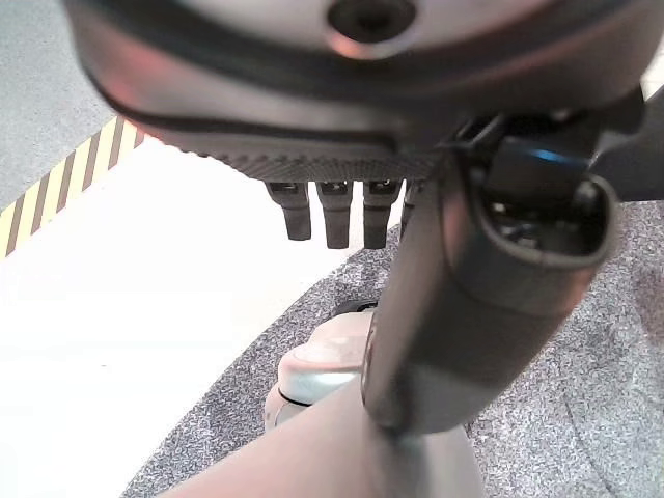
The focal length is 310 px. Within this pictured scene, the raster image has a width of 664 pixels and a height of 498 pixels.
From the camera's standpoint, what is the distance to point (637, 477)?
1.433 feet

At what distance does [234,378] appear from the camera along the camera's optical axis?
0.480m

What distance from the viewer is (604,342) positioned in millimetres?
457

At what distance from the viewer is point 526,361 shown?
63 mm

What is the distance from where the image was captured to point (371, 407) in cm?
9.4

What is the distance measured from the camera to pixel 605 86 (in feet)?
0.151

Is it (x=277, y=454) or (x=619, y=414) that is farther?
(x=619, y=414)

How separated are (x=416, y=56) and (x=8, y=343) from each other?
0.744m

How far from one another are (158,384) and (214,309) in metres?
0.140

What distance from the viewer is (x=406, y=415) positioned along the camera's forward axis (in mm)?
85

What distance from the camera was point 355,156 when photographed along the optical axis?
6.6 cm

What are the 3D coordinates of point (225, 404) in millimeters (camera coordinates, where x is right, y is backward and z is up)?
(-185, -475, -217)

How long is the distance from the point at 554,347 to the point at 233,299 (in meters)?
0.486

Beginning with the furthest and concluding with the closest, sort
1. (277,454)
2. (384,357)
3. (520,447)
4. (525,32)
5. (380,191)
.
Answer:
(520,447)
(380,191)
(277,454)
(384,357)
(525,32)

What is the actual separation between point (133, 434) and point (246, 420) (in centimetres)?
17.6

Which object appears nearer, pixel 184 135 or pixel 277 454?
pixel 184 135

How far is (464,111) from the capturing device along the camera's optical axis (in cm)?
4.9

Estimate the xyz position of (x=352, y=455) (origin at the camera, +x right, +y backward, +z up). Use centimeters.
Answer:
(0.1, -9.5, -5.9)

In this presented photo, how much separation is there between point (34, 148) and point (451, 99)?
2.706ft

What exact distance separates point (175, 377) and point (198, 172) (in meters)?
0.330

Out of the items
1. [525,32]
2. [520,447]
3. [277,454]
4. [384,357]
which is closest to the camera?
[525,32]

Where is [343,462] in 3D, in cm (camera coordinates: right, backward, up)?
(-0.1, -9.3, -6.0)

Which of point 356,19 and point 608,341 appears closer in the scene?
point 356,19
